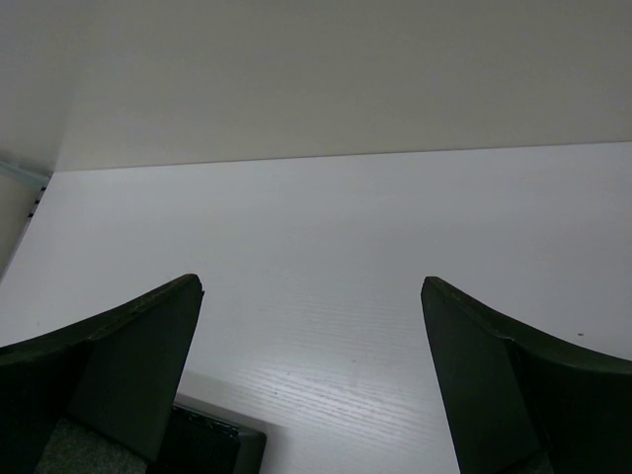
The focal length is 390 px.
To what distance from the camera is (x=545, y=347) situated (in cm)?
7.9

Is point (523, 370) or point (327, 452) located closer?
point (523, 370)

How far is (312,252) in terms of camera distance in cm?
45.1

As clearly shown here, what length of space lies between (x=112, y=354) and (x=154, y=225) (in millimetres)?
531

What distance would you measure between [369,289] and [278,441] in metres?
0.177

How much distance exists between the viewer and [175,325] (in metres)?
0.126

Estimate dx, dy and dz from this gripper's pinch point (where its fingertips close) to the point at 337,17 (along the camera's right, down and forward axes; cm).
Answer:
(1.5, -18.4, 14.3)

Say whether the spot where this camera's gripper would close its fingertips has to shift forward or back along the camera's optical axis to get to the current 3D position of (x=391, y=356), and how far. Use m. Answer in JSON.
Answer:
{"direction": "forward", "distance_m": 0.224}

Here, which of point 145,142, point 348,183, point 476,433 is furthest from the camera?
point 145,142

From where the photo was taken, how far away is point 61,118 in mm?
535

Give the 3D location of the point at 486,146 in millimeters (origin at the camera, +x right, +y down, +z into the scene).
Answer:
(171, -93, 409)

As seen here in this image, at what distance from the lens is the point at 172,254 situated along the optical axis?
0.540 meters

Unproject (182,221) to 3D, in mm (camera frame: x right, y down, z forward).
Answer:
(-205, -18, 556)

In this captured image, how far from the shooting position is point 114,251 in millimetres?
594

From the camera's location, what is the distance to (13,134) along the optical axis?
621 millimetres

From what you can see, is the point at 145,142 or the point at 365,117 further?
the point at 145,142

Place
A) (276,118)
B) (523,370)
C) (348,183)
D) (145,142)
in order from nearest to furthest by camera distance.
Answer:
(523,370) < (276,118) < (348,183) < (145,142)

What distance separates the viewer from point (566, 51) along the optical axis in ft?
0.927

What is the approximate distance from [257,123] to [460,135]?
22.7 cm

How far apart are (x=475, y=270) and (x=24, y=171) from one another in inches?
34.54

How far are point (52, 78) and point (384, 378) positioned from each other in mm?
494

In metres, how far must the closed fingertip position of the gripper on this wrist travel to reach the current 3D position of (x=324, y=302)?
0.278

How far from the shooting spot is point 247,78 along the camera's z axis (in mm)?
379

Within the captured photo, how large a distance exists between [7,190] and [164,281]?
0.496 metres

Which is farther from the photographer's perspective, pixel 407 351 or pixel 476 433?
pixel 407 351

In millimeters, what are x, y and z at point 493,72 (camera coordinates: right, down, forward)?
(137, -132, 314)

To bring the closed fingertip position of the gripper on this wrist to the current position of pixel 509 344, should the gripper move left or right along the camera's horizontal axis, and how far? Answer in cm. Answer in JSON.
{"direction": "right", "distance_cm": 4.5}
